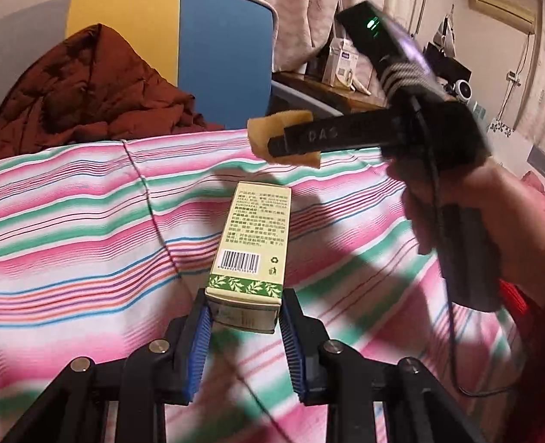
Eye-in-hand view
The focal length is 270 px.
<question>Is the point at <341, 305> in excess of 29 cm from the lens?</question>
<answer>No.</answer>
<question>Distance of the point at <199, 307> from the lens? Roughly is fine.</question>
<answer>10 cm, roughly.</answer>
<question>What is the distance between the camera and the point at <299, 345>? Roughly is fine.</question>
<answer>The camera is 8 cm from the point at <299, 345>.</answer>
